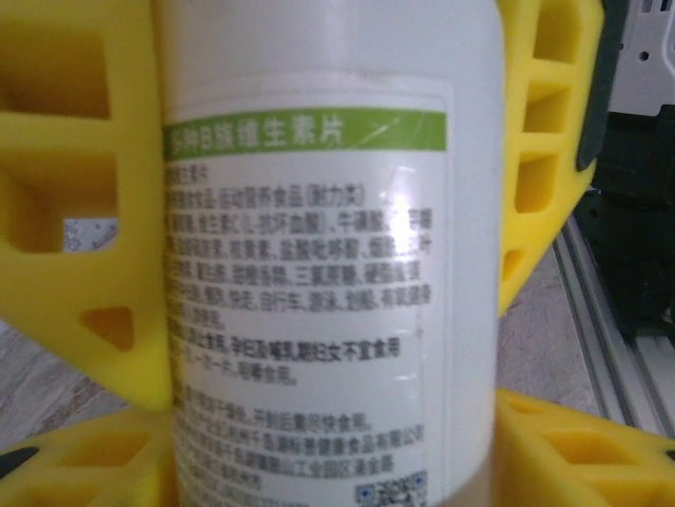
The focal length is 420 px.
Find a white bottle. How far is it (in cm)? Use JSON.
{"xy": [333, 129], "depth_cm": 4.1}
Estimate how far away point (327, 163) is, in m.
0.042
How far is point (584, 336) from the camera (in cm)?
33.3
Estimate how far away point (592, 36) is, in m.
0.067
